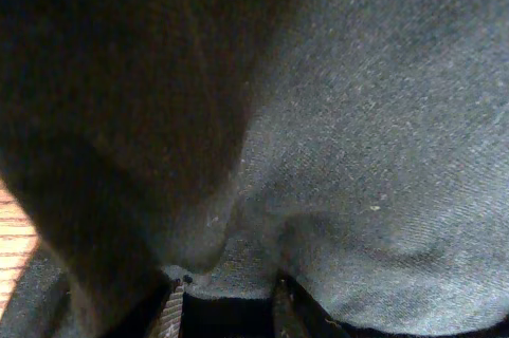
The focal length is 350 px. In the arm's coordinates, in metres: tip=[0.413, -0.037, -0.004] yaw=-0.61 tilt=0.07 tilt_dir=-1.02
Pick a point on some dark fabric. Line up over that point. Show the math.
Dark fabric: at (246, 129)
Spot straight below the gripper: (226, 290)
Offset right in the picture ≈ 0.004 m
Offset up in the picture ≈ 0.048 m
Picture right, in the arm's axes = (cos(yaw), sin(yaw)) = (cos(-0.61), sin(-0.61)) = (0.820, -0.573)
Picture up, in the arm's axes = (-sin(yaw), cos(yaw)) = (0.573, 0.820)
Move = offset right * picture right + offset up * picture up = 0.004 * (0.820, -0.573) + 0.048 * (0.573, 0.820) = (0.031, 0.037) m
Target = tip + move = (0.413, -0.037) + (0.031, 0.037) = (0.444, 0.000) m
Length of the move = sqrt(0.031^2 + 0.037^2) = 0.048 m
Already lined up (within 0.02 m)? 0.048 >= 0.02, so no
